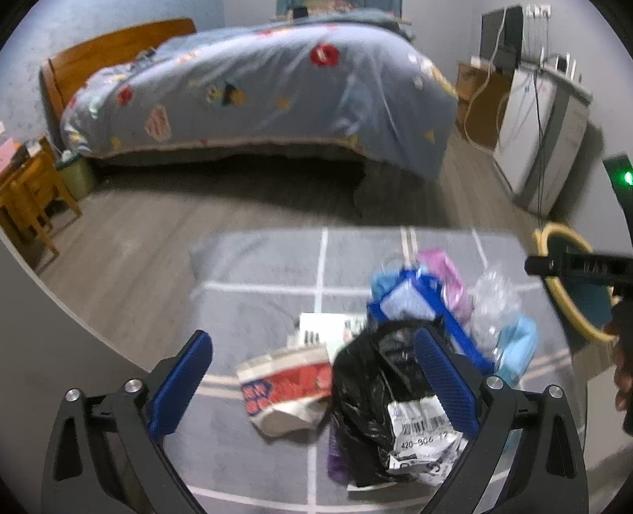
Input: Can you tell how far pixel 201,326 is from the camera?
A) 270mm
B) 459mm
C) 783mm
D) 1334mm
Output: A
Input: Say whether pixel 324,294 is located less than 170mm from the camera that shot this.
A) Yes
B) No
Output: B
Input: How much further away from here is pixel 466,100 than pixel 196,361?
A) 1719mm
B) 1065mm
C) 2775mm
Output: B
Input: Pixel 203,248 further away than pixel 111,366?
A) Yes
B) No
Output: A
